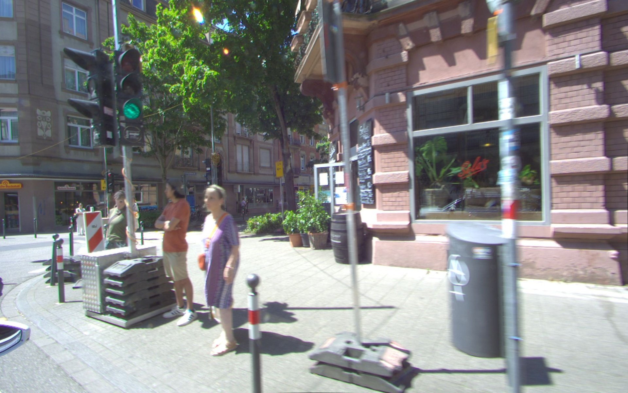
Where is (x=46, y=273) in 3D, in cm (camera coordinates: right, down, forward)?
(-528, 136, 634)

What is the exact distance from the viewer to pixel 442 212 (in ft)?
19.6

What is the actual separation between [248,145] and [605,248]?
33.1 m

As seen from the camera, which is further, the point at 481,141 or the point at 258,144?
the point at 258,144

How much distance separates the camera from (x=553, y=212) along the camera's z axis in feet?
15.5

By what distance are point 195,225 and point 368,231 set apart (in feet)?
12.2

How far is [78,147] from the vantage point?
21.2m

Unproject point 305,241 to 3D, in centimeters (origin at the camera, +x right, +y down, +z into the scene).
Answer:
(-22, 96, 817)

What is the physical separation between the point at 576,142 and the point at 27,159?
25.3 m

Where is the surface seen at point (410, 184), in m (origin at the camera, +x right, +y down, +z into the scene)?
(1.89, -0.34, 6.28)

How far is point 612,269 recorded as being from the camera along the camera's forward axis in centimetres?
443

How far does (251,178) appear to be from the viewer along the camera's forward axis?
3494 centimetres

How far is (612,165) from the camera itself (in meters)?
4.45

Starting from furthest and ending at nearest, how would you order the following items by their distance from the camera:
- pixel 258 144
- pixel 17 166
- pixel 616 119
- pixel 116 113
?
1. pixel 258 144
2. pixel 17 166
3. pixel 616 119
4. pixel 116 113

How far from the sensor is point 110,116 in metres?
4.15

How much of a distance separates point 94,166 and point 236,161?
13.3m

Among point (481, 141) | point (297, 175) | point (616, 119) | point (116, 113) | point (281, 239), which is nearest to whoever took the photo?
point (116, 113)

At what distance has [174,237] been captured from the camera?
13.1 feet

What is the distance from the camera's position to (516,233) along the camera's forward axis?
489cm

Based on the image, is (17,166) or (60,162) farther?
(60,162)

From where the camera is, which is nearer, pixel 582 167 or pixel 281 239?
pixel 582 167

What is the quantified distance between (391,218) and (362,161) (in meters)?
1.23

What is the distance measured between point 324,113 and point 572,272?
4.39 m
